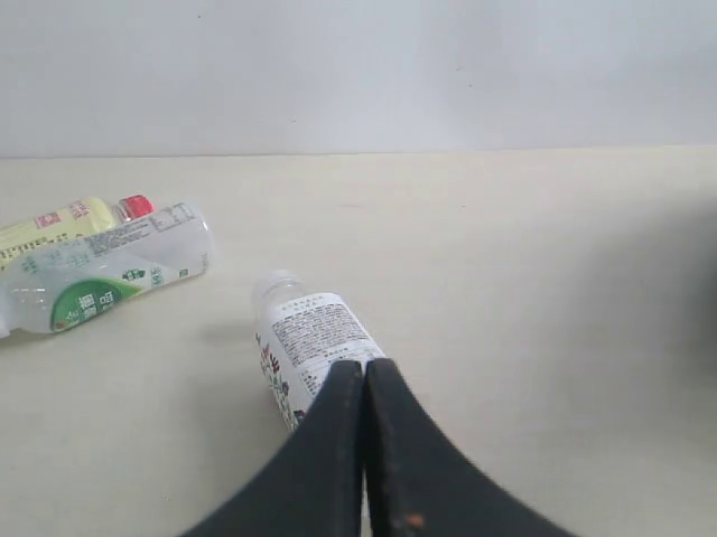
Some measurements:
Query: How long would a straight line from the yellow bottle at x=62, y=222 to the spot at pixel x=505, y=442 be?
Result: 0.376m
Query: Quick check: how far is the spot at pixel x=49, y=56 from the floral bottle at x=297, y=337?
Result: 0.526m
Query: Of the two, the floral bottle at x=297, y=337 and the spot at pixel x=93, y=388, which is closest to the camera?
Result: The floral bottle at x=297, y=337
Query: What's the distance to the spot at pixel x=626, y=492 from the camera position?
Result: 0.306m
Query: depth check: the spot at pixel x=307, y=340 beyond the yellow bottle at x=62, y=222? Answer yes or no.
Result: No
